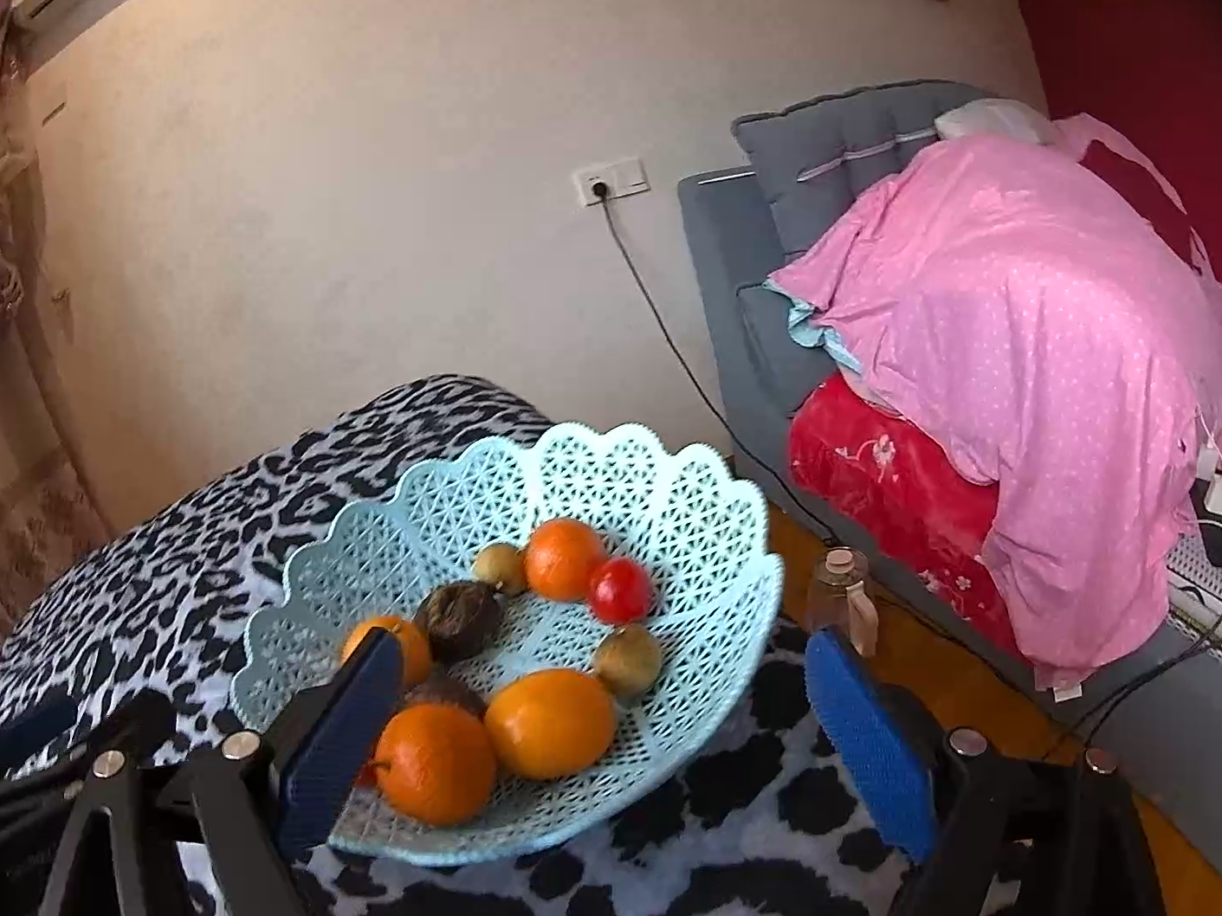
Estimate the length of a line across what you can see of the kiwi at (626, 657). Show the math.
True size ≈ 2.4 cm
Edges: (607, 636), (651, 685)
Size in the image = √((651 - 607)² + (685 - 636)²) = 66 px
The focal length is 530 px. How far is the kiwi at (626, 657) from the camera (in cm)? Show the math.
Distance from the camera = focal length × true size / size in the image = 530 × 2.4 / 66 = 19.3 cm
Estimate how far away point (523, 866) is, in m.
0.138
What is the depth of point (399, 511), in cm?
26.8
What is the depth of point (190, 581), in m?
0.341
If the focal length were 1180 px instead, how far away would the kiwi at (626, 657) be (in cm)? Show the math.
Distance from the camera = focal length × true size / size in the image = 1180 × 2.4 / 66 = 42.9 cm
